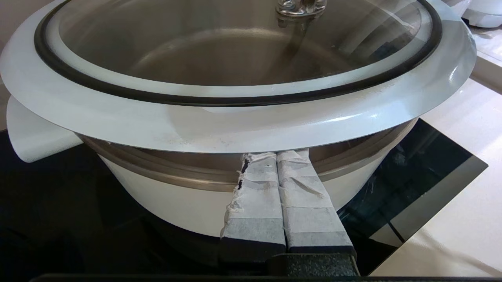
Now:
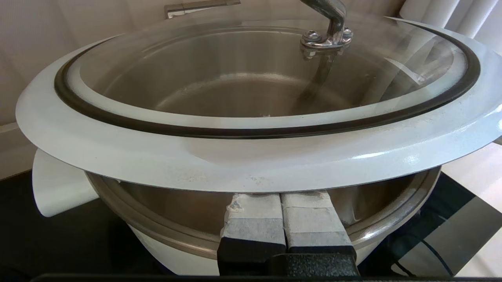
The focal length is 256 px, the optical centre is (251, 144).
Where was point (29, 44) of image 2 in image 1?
out of view
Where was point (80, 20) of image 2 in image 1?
out of view
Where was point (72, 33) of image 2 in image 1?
out of view
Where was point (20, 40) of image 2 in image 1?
out of view
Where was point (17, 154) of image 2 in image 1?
out of view
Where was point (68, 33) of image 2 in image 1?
out of view
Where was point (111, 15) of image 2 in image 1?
out of view
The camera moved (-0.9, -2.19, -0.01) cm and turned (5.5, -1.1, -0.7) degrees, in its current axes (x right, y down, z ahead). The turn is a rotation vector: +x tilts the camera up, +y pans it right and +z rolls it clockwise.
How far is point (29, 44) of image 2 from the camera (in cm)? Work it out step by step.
Same point in image 1: out of view, so can't triangulate
Depth ≈ 32.7 cm
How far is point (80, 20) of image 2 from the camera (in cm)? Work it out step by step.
Same point in image 1: out of view, so can't triangulate
Depth ≈ 34.0 cm
